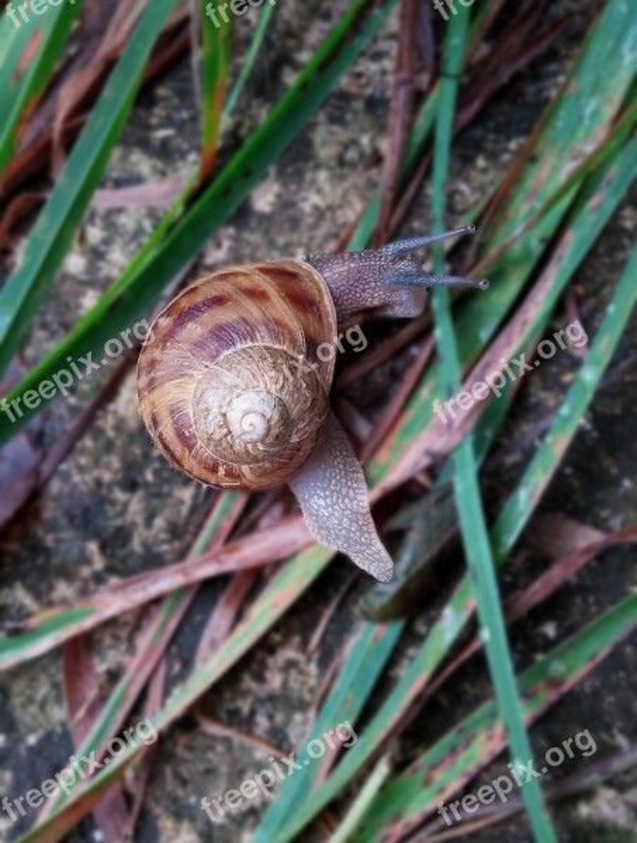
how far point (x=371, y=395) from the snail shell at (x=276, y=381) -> Approximately 5.6 cm.
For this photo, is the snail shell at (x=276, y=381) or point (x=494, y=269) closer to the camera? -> It looks like the snail shell at (x=276, y=381) is nearer.
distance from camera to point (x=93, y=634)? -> It's about 22.6 cm away.
